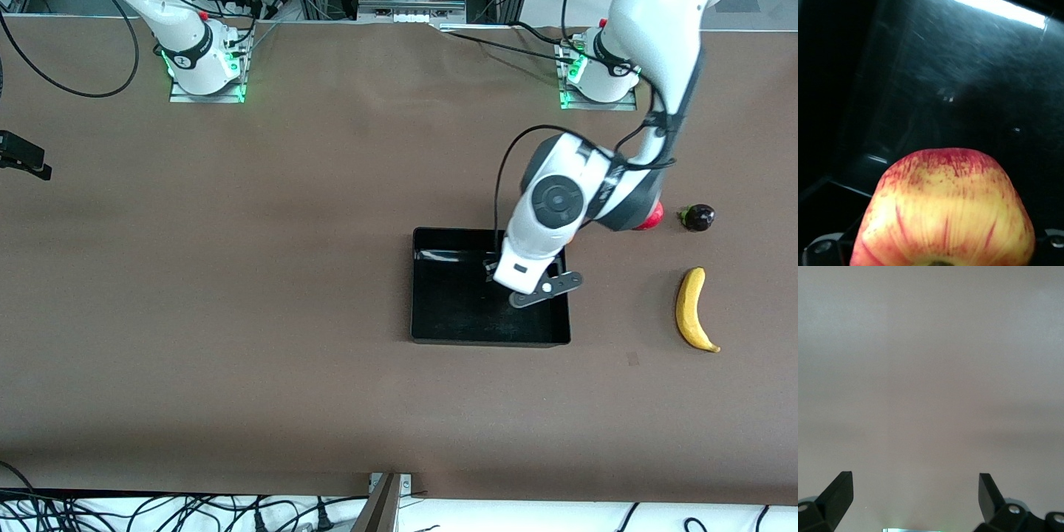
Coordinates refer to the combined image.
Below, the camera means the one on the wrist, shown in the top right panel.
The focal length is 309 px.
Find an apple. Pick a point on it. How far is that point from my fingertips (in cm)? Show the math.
Where the fingertips would meet: pixel (950, 211), depth ≈ 16.4 cm
Apple: pixel (945, 219), depth ≈ 10.2 cm
Ahead = object depth − fingertip depth = 10.2 − 16.4 = -6.2 cm
Right of the fingertips ≈ 0.2 cm
Down from the fingertips ≈ -2.1 cm
Total distance = √(ahead² + right² + down²) = √((-6.2)² + 0.2² + (-2.1)²) = 6.5 cm
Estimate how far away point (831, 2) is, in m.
0.197
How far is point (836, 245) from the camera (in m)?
0.110
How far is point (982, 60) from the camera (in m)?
0.264
